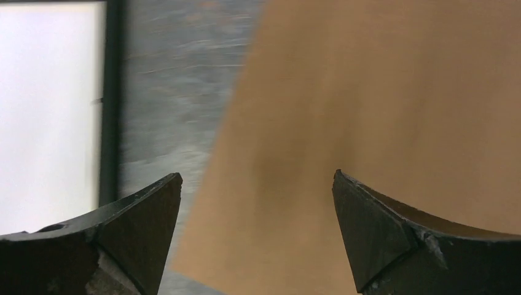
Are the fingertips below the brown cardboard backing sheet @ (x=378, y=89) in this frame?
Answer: Yes.
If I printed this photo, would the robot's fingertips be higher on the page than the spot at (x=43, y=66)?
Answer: No.
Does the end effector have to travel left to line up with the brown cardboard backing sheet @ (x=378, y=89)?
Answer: No.
